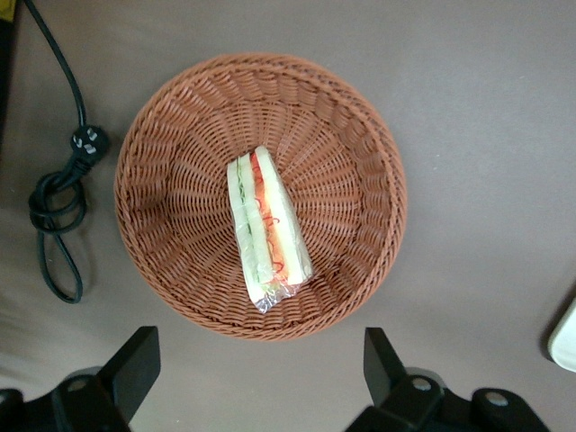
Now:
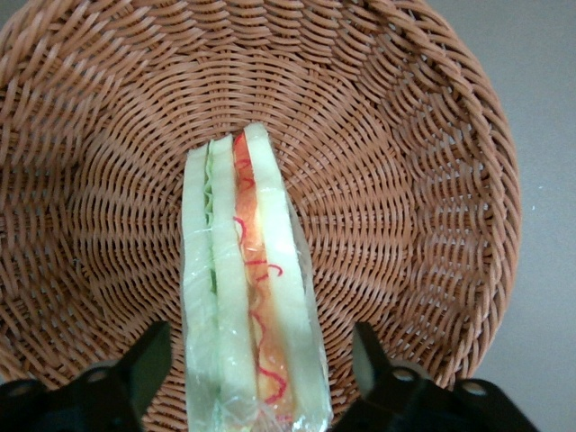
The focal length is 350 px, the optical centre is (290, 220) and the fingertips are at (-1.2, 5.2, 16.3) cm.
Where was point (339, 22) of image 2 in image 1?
[297, 87]
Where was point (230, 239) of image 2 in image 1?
[254, 209]
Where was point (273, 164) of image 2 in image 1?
[271, 169]
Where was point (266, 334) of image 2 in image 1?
[274, 247]
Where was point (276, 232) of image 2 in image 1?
[275, 203]
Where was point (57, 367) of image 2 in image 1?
[175, 285]
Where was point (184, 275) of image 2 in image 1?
[235, 228]
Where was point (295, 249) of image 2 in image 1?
[285, 210]
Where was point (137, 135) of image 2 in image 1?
[198, 158]
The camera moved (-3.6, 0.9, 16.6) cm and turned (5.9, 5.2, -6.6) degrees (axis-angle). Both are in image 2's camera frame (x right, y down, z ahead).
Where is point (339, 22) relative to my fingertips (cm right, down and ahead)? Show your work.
In image 1: (297, 87)
Lens distortion: small
With the camera's turn undone = (297, 87) rotated by (-5.9, -5.2, 6.6) degrees = (278, 127)
Shift in y = 127 − 22 = 105 px
Pixels from centre = 127 − 220 = -93 px
Depth = (focal length × move down − pixels from centre × move ahead) / shift = (350 × 0.9 − (-93) × 16.6) / 105 = (315 − (-1543.8)) / 105 = 1858.8 / 105 = 17.7 cm
Right of the camera = (x − centre x) × depth / focal length = (339 − 290) × 17.7 / 350 = 2.5 cm
Down from the camera = (y − centre y) × depth / focal length = (22 − 220) × 17.7 / 350 = -10.0 cm
From the fingertips = (right, down, depth) − fingertips = (2.5, -10.0, 17.7) − (-1.2, 5.2, 16.3) = (3.7, -15.2, 1.4) cm
Would the fingertips close on that exact spot? no
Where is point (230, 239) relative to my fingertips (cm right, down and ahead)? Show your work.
In image 1: (254, 209)
Lens distortion: small
With the camera's turn undone = (254, 209) rotated by (-5.9, -5.2, 6.6) degrees = (221, 239)
Shift in x = 221 − 230 = -9 px, too small to triangulate
Depth ≈ 14.9 cm
Right of the camera = (x − centre x) × depth / focal length = (230 − 290) × 14.9 / 350 = -2.6 cm
Down from the camera = (y − centre y) × depth / focal length = (239 − 220) × 14.9 / 350 = 0.8 cm
From the fingertips = (right, down, depth) − fingertips = (-2.6, 0.8, 14.9) − (-1.2, 5.2, 16.3) = (-1.4, -4.4, -1.4) cm
Would the fingertips close on that exact spot? no
